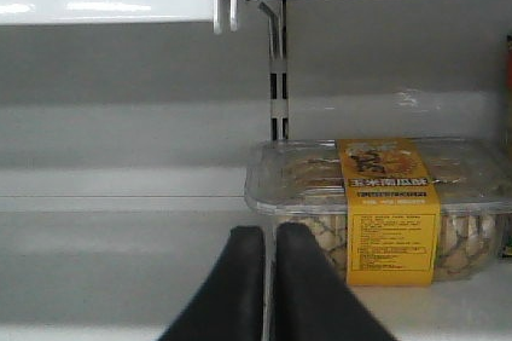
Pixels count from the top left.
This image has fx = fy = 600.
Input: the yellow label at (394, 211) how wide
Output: Looks like 0.074 meters.
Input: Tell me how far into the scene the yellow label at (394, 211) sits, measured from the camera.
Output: About 0.491 meters.
